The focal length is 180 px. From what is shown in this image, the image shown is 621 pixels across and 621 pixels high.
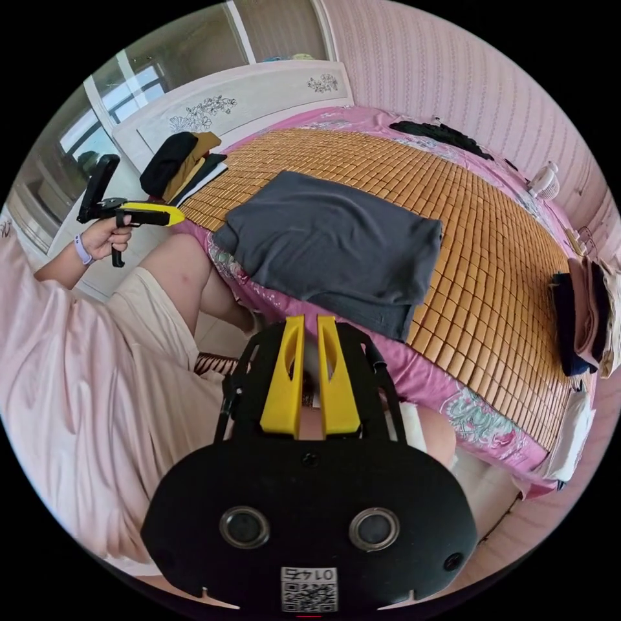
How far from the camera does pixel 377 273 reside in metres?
0.308

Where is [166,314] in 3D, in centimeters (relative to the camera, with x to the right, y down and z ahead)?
(-28.3, -0.4, 28.8)

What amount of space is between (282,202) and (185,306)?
35.4 centimetres

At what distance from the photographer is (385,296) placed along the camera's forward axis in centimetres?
28.5

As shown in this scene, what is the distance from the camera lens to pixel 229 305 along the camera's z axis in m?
0.637

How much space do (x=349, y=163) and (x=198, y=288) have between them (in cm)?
62.0

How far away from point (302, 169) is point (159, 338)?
0.630m

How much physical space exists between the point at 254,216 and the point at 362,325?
0.377 metres

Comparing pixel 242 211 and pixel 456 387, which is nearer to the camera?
pixel 456 387

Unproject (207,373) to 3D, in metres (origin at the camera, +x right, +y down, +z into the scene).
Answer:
(-0.189, 0.105, 0.292)

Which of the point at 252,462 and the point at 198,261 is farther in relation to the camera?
the point at 198,261

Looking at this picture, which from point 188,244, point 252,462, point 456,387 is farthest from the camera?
point 188,244

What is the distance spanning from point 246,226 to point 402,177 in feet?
1.628

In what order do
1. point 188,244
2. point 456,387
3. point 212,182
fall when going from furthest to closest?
point 212,182
point 188,244
point 456,387

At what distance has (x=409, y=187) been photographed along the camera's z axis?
0.405 meters

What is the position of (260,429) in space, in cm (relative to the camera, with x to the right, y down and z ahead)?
(-1.9, 4.1, 5.7)

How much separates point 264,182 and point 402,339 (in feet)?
1.953

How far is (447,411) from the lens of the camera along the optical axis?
0.762 feet

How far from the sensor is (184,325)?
0.309 metres

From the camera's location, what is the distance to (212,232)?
0.435 meters

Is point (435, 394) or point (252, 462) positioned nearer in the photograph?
point (252, 462)

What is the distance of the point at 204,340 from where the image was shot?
37.36 inches

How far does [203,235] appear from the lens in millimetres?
453
